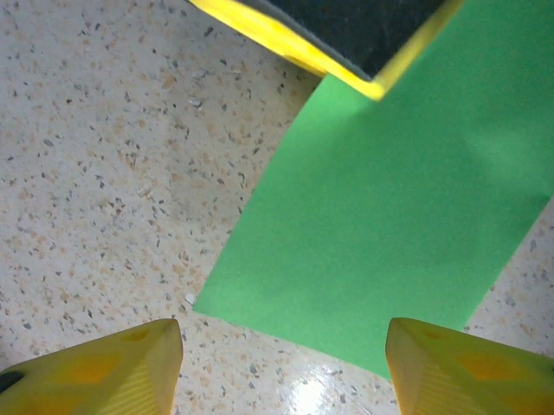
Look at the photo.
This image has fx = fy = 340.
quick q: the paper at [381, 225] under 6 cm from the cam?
No.
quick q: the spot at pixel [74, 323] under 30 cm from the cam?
Yes.
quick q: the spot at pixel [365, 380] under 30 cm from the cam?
Yes.
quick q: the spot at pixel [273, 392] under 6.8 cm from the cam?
No.
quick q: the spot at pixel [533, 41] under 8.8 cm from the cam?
No.
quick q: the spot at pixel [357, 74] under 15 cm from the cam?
Yes.
